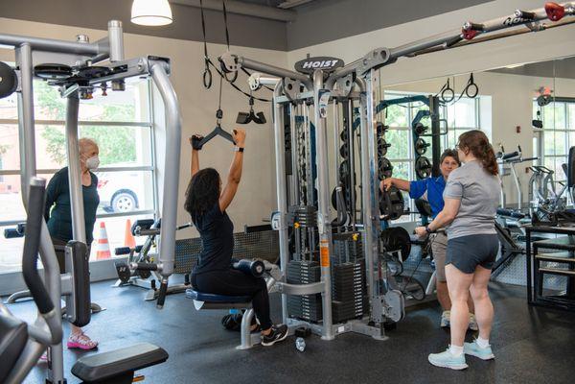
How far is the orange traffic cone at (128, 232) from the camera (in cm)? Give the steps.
Edges: (129, 218), (128, 246)
Real size ≈ 36.4 cm
Size in pixels = sqrt((129 - 128)^2 + (246 - 218)^2) = 28 px
Focal length ≈ 580 px
Distance from the camera = focal length * real size / size in pixels = 580 * 36.4 / 28 = 754.0 cm
